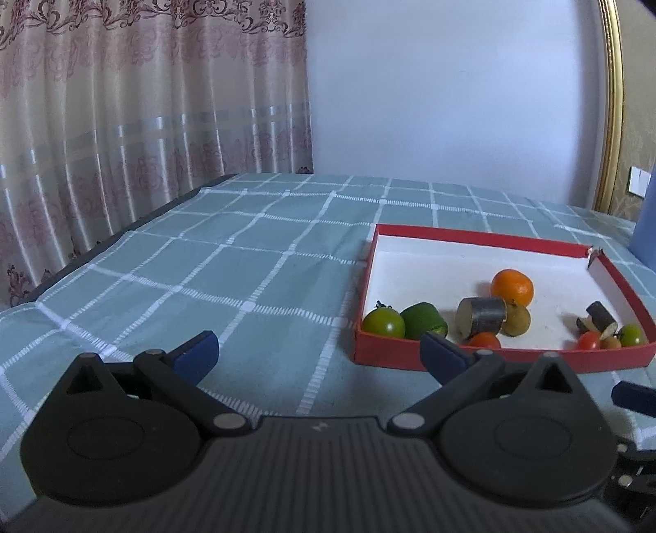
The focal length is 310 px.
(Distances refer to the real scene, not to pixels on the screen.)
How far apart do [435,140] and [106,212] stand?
3.709ft

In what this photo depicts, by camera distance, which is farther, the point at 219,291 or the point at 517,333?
the point at 219,291

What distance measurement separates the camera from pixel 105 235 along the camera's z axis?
0.70 meters

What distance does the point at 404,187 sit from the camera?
601 mm

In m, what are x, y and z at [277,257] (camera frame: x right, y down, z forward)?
(-0.050, -0.003, 0.357)

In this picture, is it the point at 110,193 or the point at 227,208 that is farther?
the point at 110,193

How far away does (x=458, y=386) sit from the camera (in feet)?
0.24

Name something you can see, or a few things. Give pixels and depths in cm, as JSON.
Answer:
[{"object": "pink curtain", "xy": [143, 103], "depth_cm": 69.5}, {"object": "checked tablecloth", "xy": [262, 263], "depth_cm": 34.5}]

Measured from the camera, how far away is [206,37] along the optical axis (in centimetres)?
73.1

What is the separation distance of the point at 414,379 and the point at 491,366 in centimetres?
12.9

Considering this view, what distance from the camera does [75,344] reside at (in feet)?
0.69

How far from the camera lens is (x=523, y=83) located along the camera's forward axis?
0.76 meters

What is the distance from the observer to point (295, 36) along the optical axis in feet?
3.54

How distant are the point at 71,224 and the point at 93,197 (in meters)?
0.10

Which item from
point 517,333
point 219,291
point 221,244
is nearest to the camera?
point 517,333

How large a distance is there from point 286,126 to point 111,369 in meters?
1.34

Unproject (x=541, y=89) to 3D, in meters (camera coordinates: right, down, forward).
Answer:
(0.772, -0.594, 0.727)

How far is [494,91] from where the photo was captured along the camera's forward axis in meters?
0.83
